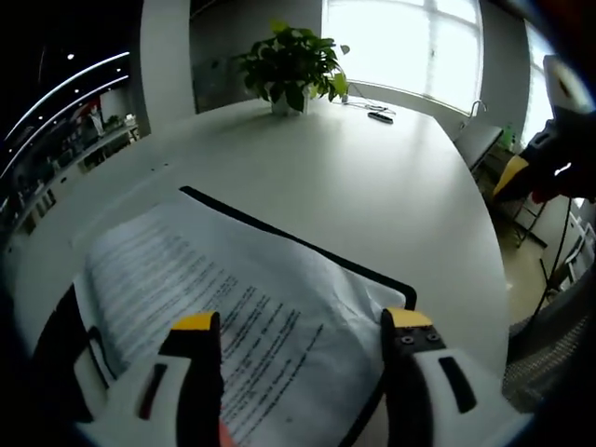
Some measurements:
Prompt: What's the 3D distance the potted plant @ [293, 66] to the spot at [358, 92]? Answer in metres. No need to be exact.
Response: 1.72 meters

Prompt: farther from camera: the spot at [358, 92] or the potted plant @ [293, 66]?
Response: the spot at [358, 92]

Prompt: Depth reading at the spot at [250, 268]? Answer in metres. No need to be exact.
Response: 0.15 meters

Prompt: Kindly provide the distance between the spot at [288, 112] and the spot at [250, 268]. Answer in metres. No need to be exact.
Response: 0.60 meters

